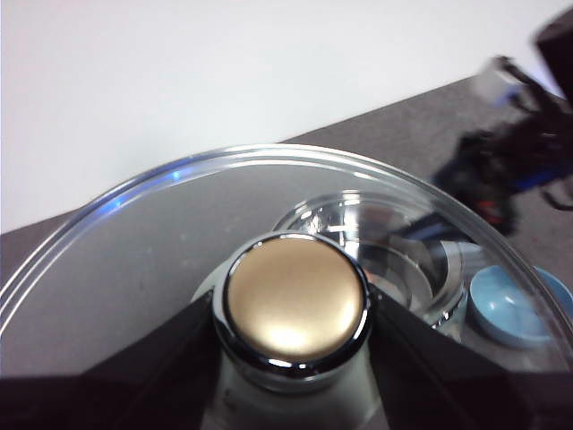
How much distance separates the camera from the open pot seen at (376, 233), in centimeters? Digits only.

21.1

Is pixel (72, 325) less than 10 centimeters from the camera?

no

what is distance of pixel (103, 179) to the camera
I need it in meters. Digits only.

0.835

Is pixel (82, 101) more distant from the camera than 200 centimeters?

no

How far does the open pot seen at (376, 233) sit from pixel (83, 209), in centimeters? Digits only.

14.0

